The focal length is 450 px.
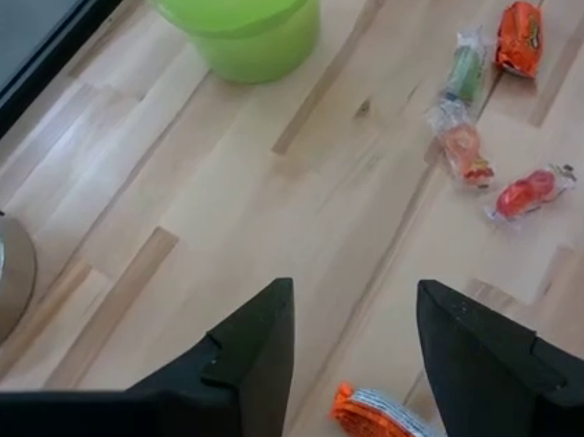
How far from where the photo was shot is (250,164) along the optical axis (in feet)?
1.182

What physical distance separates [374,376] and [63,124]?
1.107 ft

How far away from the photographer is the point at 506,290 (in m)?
0.291

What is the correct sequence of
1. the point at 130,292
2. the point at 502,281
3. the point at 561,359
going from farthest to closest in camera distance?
the point at 130,292
the point at 502,281
the point at 561,359

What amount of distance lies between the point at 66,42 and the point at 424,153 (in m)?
0.343

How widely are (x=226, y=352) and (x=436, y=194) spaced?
283 millimetres

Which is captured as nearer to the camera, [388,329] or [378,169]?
[388,329]

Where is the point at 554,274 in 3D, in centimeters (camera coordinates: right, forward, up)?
(17.4, 28.9, -3.8)

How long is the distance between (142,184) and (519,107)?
0.992 ft

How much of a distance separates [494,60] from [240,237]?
0.813 ft

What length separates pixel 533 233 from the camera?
30.1cm

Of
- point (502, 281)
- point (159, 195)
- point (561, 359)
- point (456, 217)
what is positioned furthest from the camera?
point (159, 195)

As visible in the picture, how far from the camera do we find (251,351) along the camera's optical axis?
6.9cm

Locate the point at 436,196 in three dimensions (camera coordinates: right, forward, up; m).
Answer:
(0.106, 0.323, 0.016)

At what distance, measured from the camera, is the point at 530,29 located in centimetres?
34.2

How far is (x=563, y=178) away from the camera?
305 millimetres

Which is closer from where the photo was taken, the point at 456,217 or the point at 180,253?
the point at 456,217

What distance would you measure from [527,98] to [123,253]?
0.334 metres

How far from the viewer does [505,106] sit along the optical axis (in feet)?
1.114

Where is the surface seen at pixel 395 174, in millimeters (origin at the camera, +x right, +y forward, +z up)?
(78, 336, 33)

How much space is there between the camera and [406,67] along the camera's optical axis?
368 millimetres

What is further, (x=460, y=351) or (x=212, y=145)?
(x=212, y=145)

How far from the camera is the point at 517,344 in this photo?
0.070 meters
